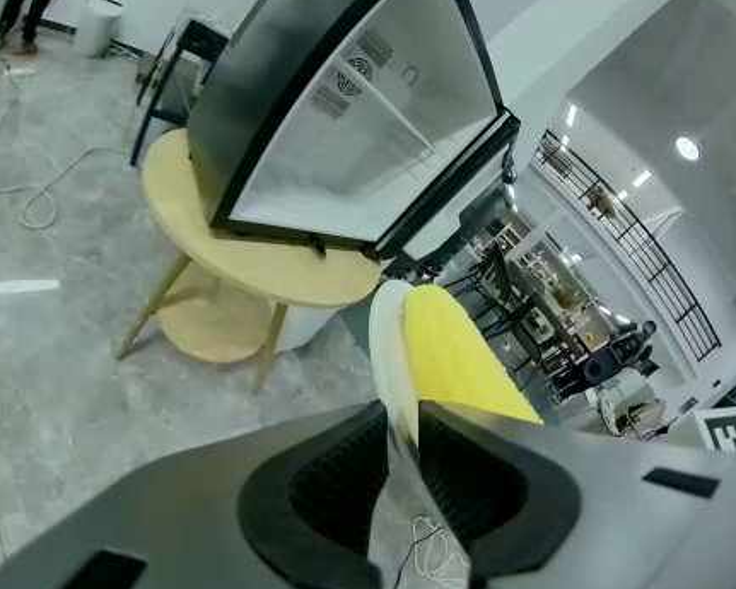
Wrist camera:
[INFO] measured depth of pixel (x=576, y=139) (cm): 407.7
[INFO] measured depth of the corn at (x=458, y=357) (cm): 13.4
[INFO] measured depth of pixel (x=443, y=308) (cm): 15.1
